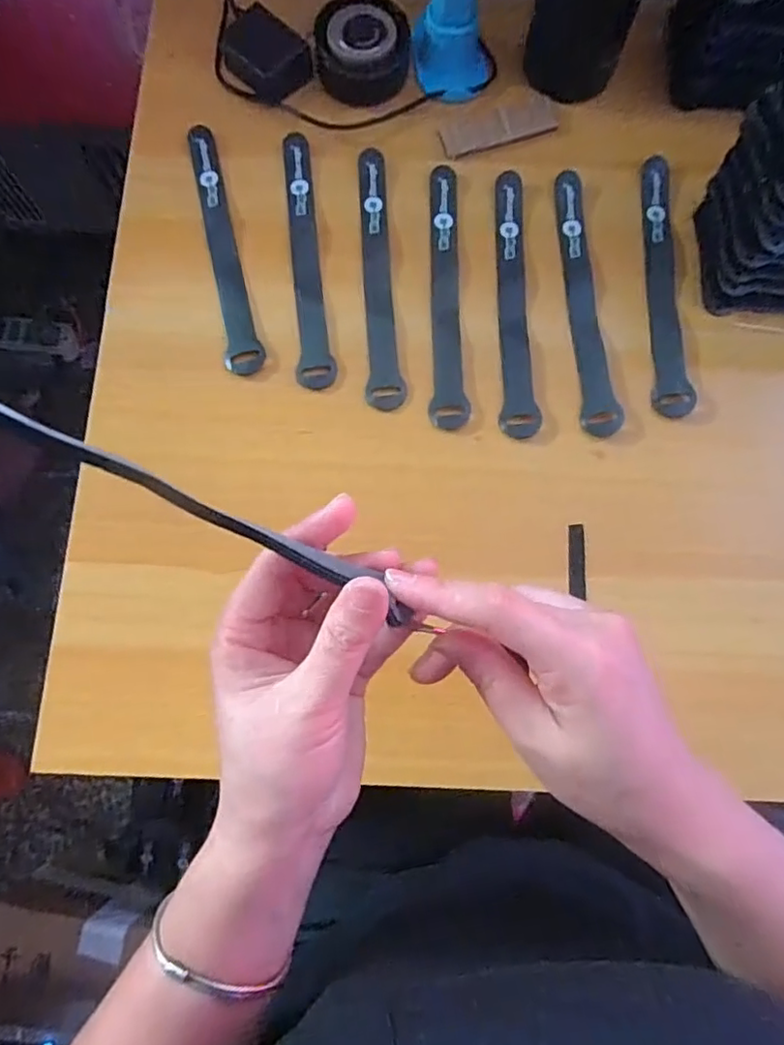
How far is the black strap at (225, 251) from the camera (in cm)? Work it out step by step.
Opposite edges: (206, 127), (248, 376)
Actual span ≈ 18.0 cm
Span in the image = √((248 − 206)² + (376 − 127)²) = 253 px
Focal length ≈ 590 px
Distance = focal length × actual span / span in the image = 590 × 18.0 / 253 = 42.0 cm
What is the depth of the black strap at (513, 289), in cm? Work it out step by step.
Opposite edges: (515, 172), (520, 440)
Actual span ≈ 18.5 cm
Span in the image = √((520 − 515)² + (440 − 172)²) = 268 px
Distance = focal length × actual span / span in the image = 590 × 18.5 / 268 = 40.7 cm
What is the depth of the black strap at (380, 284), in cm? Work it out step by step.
Opposite edges: (378, 150), (386, 412)
Actual span ≈ 18.4 cm
Span in the image = √((386 − 378)² + (412 − 150)²) = 262 px
Distance = focal length × actual span / span in the image = 590 × 18.4 / 262 = 41.4 cm
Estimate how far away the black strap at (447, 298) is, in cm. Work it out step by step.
Opposite edges: (450, 167), (448, 432)
Actual span ≈ 18.5 cm
Span in the image = √((450 − 448)² + (432 − 167)²) = 265 px
Distance = focal length × actual span / span in the image = 590 × 18.5 / 265 = 41.2 cm
